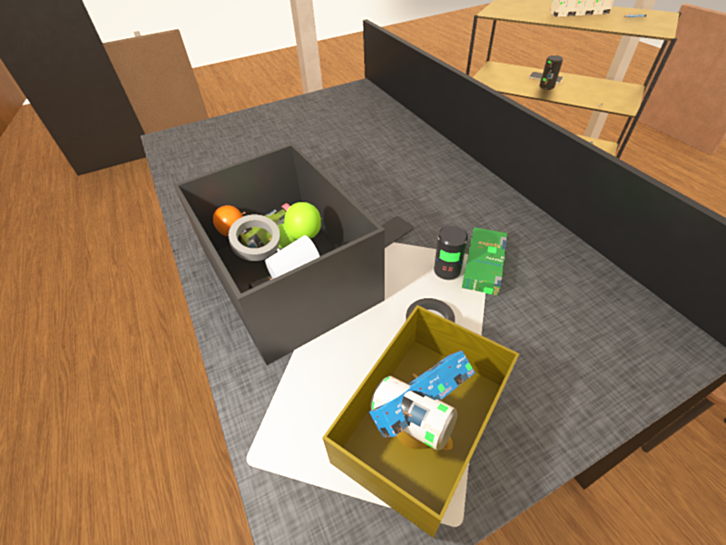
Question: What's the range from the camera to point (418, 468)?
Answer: 689 mm

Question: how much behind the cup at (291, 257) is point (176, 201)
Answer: 448 mm

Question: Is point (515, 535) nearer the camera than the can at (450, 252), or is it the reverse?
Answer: the can at (450, 252)

